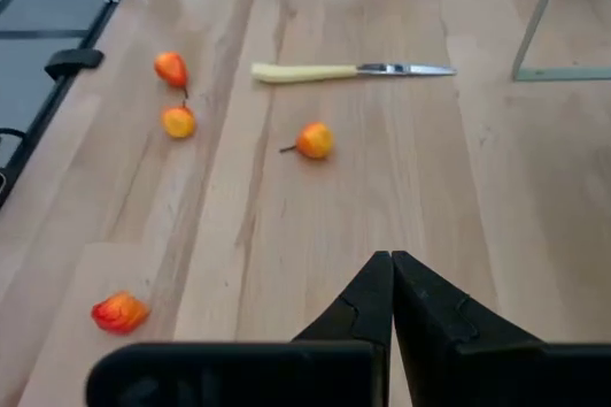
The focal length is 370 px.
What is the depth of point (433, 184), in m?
0.33
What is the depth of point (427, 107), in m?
0.37
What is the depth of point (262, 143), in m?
0.35
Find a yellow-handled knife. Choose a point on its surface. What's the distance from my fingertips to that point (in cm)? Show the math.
Where the fingertips would meet: at (388, 266), depth ≈ 10.9 cm
Yellow-handled knife: at (276, 74), depth ≈ 38.7 cm
Ahead = object depth − fingertip depth = 38.7 − 10.9 = 27.8 cm
Right of the fingertips ≈ -9.0 cm
Down from the fingertips ≈ -15.3 cm
Straight-line distance = √(ahead² + right² + down²) = √(27.8² + (-9.0)² + (-15.3)²) = 33.0 cm
